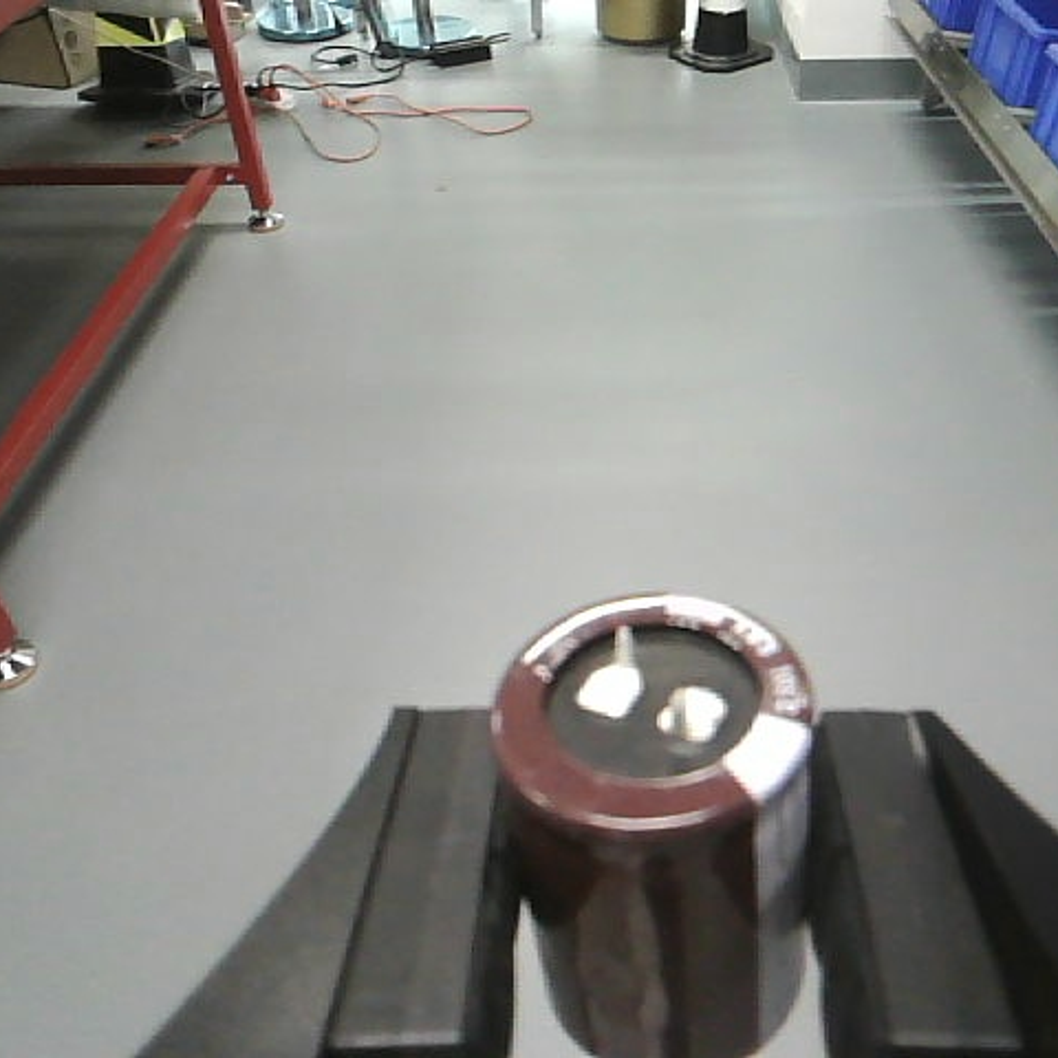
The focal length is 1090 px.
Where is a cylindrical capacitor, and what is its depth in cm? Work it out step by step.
Position in the image: (651, 726)
Edges: (514, 826), (805, 826)
Size in pixels = 805 − 514 = 291 px
Real size ≈ 2.9 cm
Depth = focal length × real size ÷ size in pixels = 1090 × 2.9 ÷ 291 = 10.9 cm
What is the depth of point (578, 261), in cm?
250.1
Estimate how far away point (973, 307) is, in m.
2.335
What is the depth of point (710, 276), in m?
2.442
